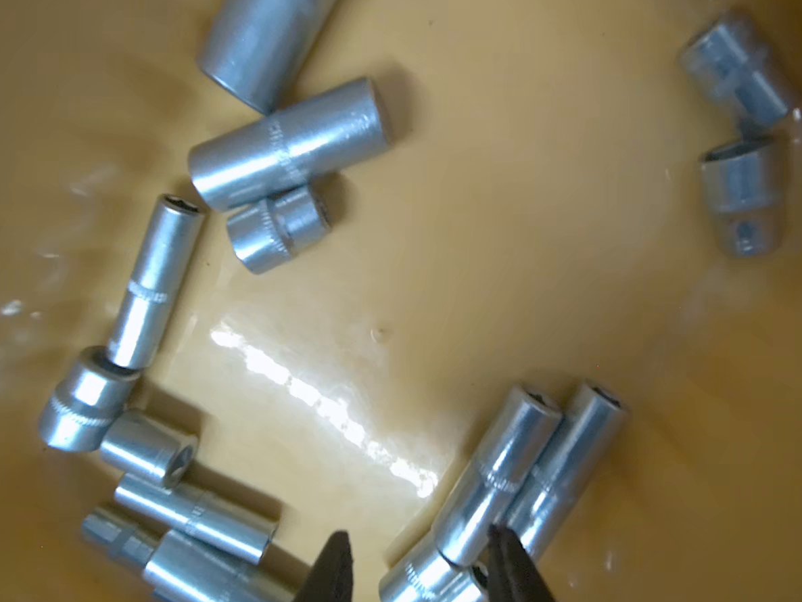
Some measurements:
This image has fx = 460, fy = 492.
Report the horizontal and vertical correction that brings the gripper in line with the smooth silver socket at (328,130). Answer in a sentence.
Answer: It needs 1 inch to the left and 3 inches up.
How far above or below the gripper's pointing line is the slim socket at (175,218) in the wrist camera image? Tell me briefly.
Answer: Looks like 2 inches up.
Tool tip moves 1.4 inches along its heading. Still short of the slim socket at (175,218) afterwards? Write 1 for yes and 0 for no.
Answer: 1
